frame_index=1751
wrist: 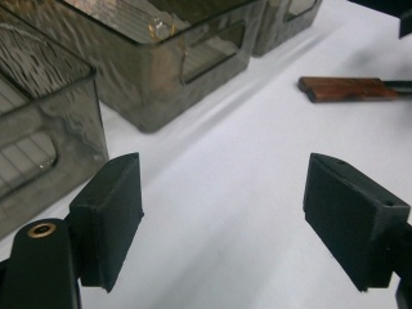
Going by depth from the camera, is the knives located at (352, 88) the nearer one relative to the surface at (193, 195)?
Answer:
no
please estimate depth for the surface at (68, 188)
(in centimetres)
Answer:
Approximately 17.9 cm.
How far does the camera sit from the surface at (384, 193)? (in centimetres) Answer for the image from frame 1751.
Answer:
Maybe 7.3 cm.
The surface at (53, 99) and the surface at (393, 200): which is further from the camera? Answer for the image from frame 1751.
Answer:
The surface at (53, 99) is further.
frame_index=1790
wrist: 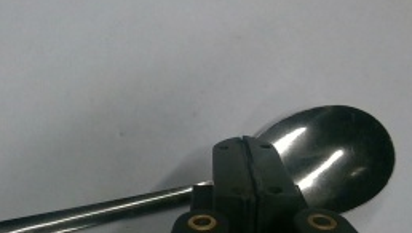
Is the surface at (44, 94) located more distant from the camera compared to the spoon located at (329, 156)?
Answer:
yes
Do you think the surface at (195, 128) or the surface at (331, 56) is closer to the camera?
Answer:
Pretty sure it's the surface at (195, 128).
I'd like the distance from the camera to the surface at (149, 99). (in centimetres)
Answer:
13.1 cm, roughly.
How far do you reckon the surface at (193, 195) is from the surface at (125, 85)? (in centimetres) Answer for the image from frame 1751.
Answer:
roughly 9.2 cm
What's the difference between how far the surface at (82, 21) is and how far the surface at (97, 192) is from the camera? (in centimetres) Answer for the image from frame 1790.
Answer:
Estimated 3.2 cm.
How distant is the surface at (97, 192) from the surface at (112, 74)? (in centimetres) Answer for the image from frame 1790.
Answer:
Somewhere around 4.6 cm.
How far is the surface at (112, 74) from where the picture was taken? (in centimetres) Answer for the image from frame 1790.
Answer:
I'd estimate 13.4 cm.
